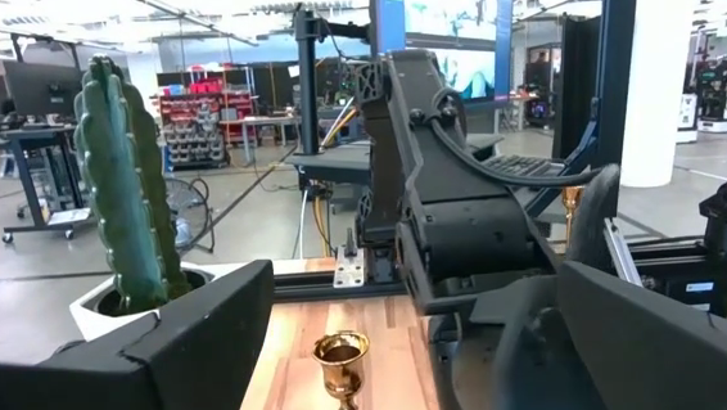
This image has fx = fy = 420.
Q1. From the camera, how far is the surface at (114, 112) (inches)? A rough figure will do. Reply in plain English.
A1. The surface at (114, 112) is at a depth of 14 in.

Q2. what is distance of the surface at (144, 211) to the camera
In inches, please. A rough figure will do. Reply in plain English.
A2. The surface at (144, 211) appears at a camera distance of 15 in.

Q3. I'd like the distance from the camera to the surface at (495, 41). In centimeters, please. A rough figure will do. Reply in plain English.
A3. The camera is separated from the surface at (495, 41) by 127 cm.

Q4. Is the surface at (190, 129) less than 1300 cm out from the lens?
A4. Yes.

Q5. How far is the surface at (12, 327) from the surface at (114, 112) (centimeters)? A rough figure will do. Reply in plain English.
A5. The real-world distance between the surface at (12, 327) and the surface at (114, 112) is approximately 278 cm.

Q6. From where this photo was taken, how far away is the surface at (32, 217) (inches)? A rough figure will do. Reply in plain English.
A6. The surface at (32, 217) has a depth from the camera of 157 in.

